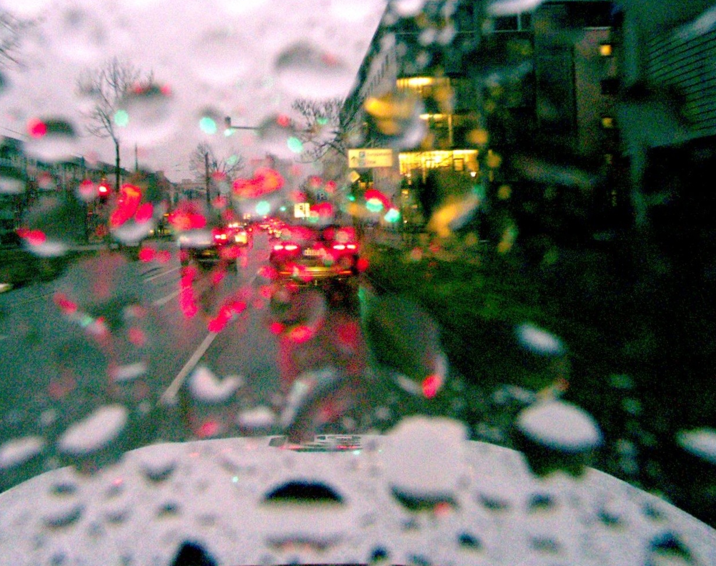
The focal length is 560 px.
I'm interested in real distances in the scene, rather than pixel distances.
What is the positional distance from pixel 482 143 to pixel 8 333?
31.8 meters

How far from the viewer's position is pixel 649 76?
19657mm

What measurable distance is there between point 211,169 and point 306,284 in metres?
56.2

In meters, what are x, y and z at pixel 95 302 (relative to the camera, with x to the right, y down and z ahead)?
(-5.21, 0.38, 10.82)

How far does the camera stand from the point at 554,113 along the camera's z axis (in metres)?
54.1

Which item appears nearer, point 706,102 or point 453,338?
point 453,338

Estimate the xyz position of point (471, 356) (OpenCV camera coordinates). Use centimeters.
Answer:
(127, 82, 682)

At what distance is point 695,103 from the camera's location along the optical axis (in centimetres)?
1989

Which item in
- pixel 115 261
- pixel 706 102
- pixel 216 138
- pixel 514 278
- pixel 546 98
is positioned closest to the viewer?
pixel 514 278

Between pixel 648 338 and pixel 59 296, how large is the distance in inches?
431

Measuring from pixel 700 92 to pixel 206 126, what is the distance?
61.3 ft

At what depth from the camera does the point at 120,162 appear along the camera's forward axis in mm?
26396

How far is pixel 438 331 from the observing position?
7.55 m

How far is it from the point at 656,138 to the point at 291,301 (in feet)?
59.8

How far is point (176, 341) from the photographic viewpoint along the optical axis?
7.23 m

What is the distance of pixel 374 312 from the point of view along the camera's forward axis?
10.8m

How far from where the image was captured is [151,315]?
9.23 metres

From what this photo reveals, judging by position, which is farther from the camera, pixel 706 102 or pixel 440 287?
pixel 706 102

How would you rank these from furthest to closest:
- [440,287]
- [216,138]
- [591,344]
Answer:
[216,138] > [440,287] > [591,344]

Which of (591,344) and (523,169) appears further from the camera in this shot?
(523,169)

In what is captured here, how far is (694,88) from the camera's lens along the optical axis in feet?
65.5

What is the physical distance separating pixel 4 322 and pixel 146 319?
88.3 inches

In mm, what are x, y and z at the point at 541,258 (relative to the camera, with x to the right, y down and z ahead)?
(5386, -784, 17455)
